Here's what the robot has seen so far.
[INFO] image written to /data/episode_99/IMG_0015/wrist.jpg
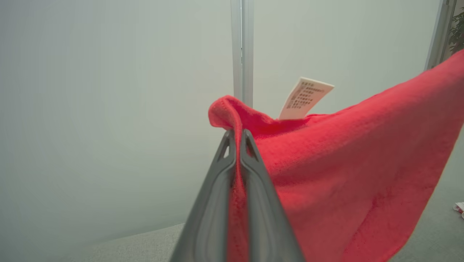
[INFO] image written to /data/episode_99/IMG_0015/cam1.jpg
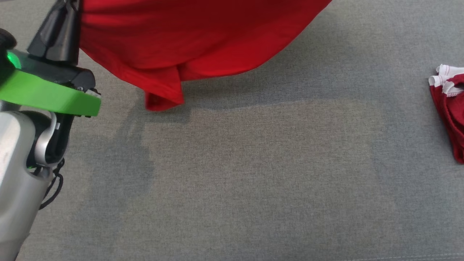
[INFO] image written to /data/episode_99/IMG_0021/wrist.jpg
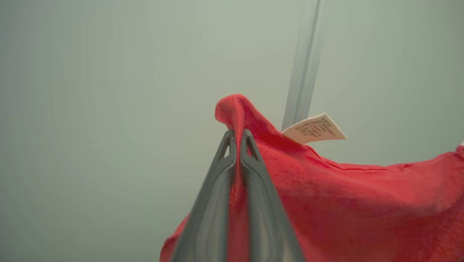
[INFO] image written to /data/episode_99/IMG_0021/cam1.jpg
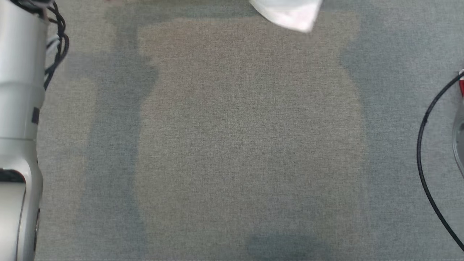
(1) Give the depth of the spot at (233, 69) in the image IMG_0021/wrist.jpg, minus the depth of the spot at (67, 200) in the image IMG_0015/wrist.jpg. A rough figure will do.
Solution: -9 centimeters
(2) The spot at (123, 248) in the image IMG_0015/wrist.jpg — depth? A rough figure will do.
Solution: 31 centimeters
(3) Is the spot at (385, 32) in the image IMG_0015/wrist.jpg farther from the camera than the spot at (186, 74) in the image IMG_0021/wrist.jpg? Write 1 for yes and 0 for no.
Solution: 1
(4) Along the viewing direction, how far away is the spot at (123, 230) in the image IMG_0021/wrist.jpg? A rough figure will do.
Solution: 50 centimeters
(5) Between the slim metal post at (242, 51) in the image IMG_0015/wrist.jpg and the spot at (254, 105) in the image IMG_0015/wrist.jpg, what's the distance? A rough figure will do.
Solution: 18 centimeters
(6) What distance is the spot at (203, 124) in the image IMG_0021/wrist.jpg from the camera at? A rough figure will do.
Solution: 47 centimeters
